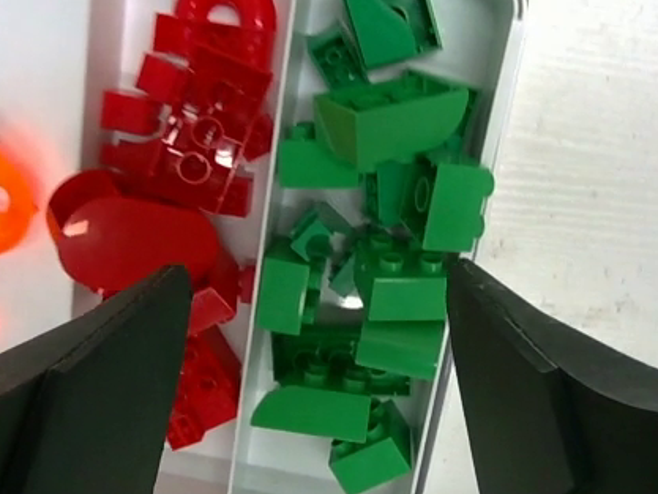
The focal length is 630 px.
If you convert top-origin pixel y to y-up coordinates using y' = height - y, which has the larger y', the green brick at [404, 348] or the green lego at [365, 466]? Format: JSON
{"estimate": "the green brick"}

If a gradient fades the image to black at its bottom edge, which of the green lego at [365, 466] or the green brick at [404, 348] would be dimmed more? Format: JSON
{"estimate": "the green lego"}

